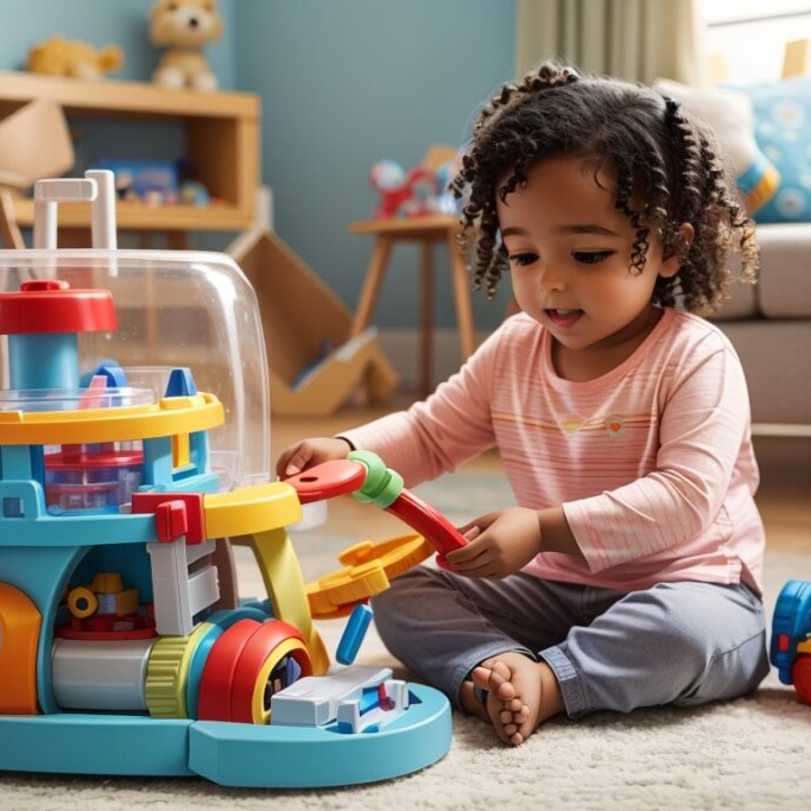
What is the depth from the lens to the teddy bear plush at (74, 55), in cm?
401.6
